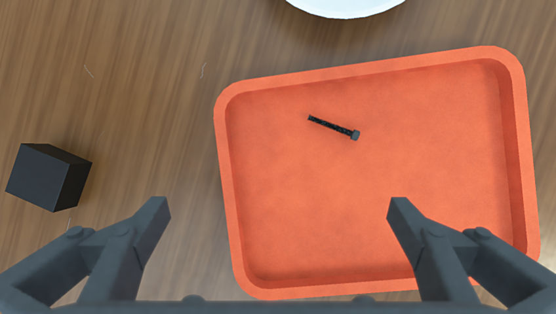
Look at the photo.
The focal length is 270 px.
**How far away from the fingertips is the block near (48, 176)?**
14.5 centimeters

**Which way, and how far, should the hand shift sideways to be centered on the tray near (345, 186)?**
Right: 4.0 centimeters

**From the jaws, how far left or right is the bolt near (336, 127)?**
Right: 3.3 centimeters

**What lateral and vertical jog brings the TCP onto the line toward the point at (71, 41)?**
Left: 13.4 centimeters, up: 5.6 centimeters

**Lateral offset, tool tip to the point at (397, 185)?**
Right: 7.0 centimeters

**Aligning with the point at (133, 72). Lateral correction? Vertical correction?**
Left: 9.3 centimeters, up: 3.9 centimeters

**Along the tool's pointing axis, how far past the tip is the tray near (345, 186)?**
4.6 centimeters

